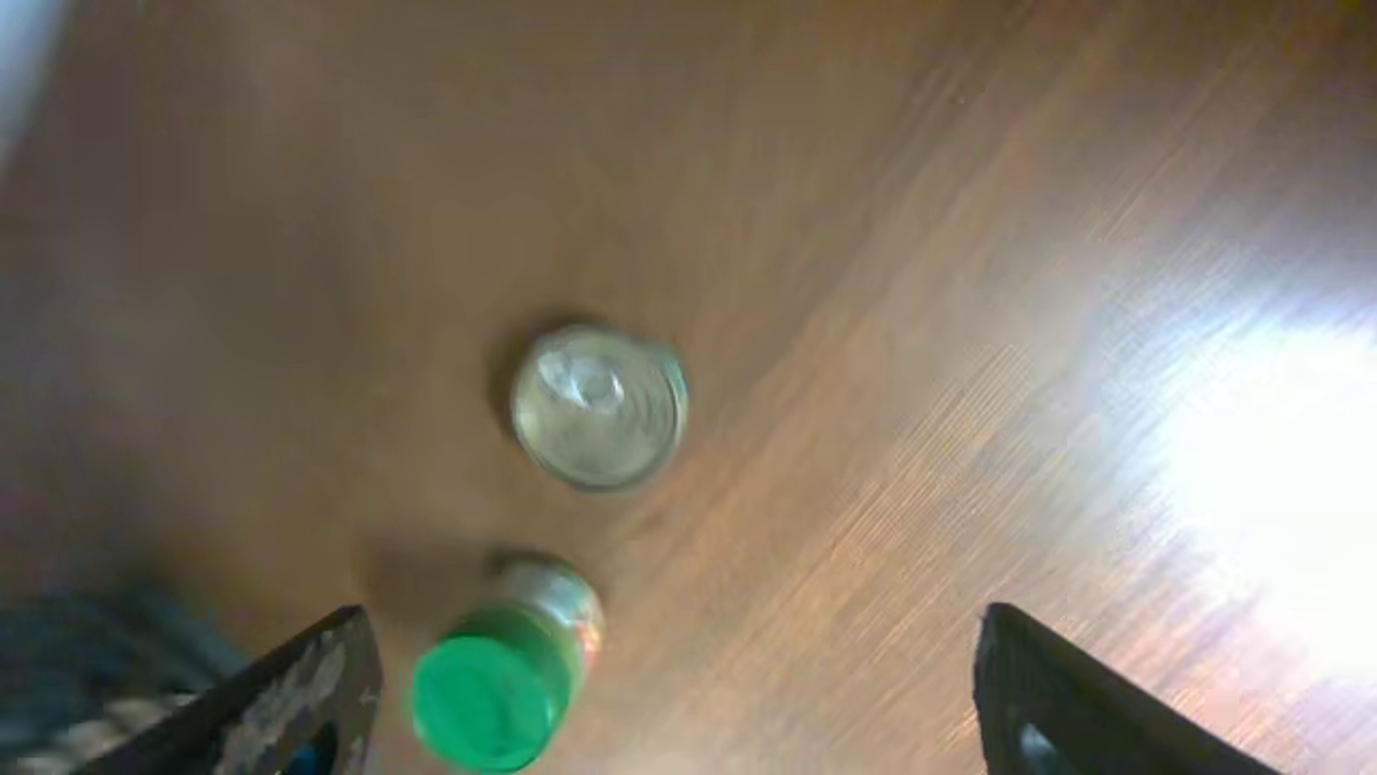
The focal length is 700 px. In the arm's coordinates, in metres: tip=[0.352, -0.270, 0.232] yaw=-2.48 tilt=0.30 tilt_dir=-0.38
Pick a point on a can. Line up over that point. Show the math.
Can: at (599, 390)
Going straight down, the gripper lands at: (762, 371)
Error right in the picture ≈ -0.072 m
Error up in the picture ≈ -0.006 m
Picture right, in the arm's axes = (cos(yaw), sin(yaw)) = (cos(-2.48), sin(-2.48)) = (-0.789, -0.614)
Picture up, in the arm's axes = (-sin(yaw), cos(yaw)) = (0.614, -0.789)
Move = error right × picture right + error up × picture up = -0.072 × (-0.789, -0.614) + (-0.006) × (0.614, -0.789) = (0.053, 0.049) m
New position = tip + move = (0.352, -0.270) + (0.053, 0.049) = (0.405, -0.221) m
Length of the move = √(0.053² + 0.049²) = 0.072 m
Already lined up (within 0.02 m)? 0.072 ≥ 0.02, so no
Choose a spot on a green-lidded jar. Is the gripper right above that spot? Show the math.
Green-lidded jar: at (500, 679)
Going straight down, the gripper lands at: (762, 371)
Error right in the picture ≈ -0.103 m
Error up in the picture ≈ -0.120 m
Picture right, in the arm's axes = (cos(yaw), sin(yaw)) = (cos(-2.48), sin(-2.48)) = (-0.789, -0.614)
Picture up, in the arm's axes = (-sin(yaw), cos(yaw)) = (0.614, -0.789)
Move = error right × picture right + error up × picture up = -0.103 × (-0.789, -0.614) + (-0.120) × (0.614, -0.789) = (0.008, 0.158) m
New position = tip + move = (0.352, -0.270) + (0.008, 0.158) = (0.360, -0.112) m
Length of the move = √(0.008² + 0.158²) = 0.158 m
Lined up (within 0.02 m)? 0.158 ≥ 0.02, so no
